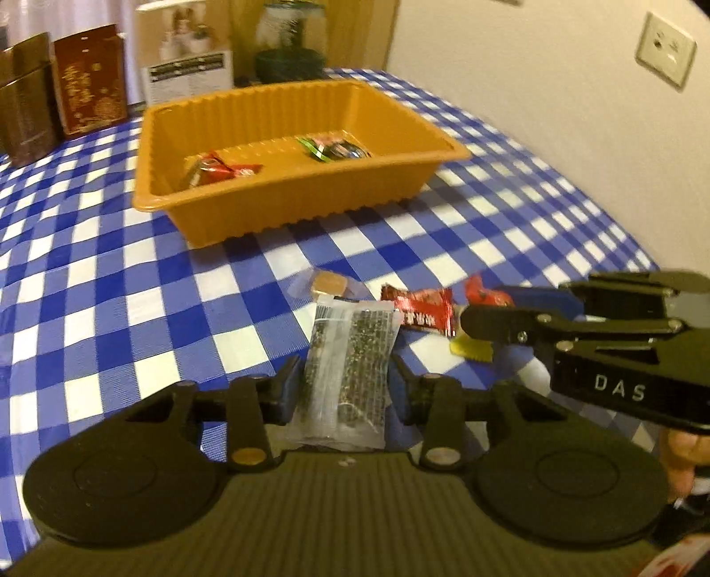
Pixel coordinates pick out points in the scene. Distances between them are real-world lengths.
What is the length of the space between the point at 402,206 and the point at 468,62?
438mm

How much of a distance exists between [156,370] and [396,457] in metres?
0.168

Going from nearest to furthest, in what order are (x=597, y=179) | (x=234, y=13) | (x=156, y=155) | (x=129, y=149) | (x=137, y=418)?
(x=137, y=418) < (x=156, y=155) < (x=129, y=149) < (x=597, y=179) < (x=234, y=13)

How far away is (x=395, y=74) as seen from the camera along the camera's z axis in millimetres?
677

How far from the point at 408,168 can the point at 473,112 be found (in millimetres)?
418

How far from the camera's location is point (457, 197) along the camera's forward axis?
33.7 cm

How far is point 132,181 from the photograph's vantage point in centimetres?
29.2

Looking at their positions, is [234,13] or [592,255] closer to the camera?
[592,255]

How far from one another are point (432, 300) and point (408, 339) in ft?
0.105

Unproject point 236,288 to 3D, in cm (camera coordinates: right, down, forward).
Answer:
(-7.7, 0.6, 22.3)

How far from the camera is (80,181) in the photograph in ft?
0.931

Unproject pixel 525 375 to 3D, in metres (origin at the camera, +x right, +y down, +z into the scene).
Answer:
(0.124, 0.066, 0.199)

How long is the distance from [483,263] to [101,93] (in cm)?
55.3

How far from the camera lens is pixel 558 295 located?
0.152 m

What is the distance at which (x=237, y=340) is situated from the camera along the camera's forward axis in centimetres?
19.7

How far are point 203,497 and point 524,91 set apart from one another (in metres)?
0.630

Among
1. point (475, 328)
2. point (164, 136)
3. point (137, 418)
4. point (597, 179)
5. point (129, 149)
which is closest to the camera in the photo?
point (137, 418)

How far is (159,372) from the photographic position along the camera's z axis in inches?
6.76

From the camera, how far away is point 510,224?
0.320 meters

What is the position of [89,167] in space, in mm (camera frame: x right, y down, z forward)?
(-321, -142, 304)

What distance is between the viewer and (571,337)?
0.111 metres

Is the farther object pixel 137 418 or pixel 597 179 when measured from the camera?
pixel 597 179
